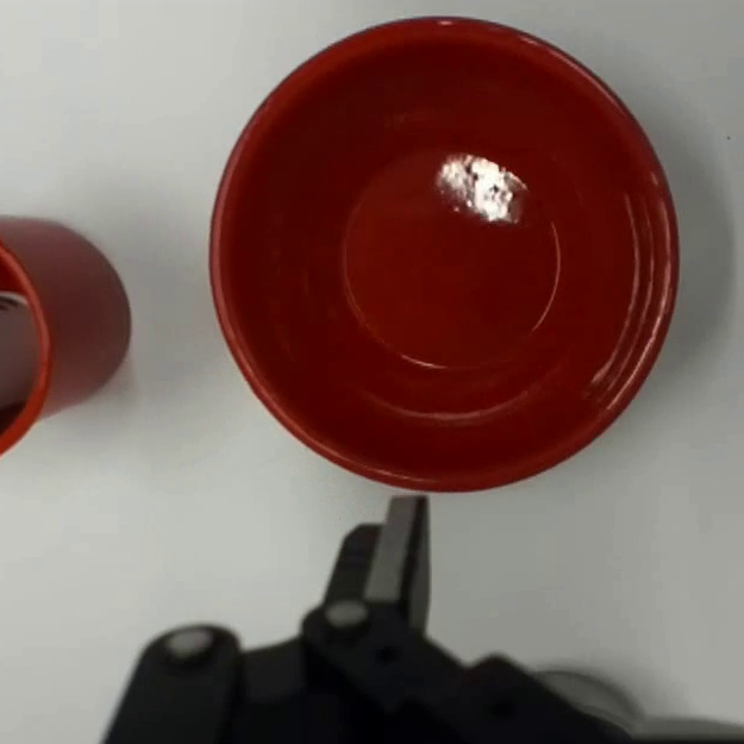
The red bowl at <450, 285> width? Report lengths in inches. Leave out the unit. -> 6.3
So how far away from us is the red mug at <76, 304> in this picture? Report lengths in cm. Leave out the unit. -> 31.8
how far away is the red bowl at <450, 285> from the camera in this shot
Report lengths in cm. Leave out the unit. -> 35.3
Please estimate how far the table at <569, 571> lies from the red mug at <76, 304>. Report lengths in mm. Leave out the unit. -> 226
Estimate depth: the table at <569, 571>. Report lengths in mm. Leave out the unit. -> 390
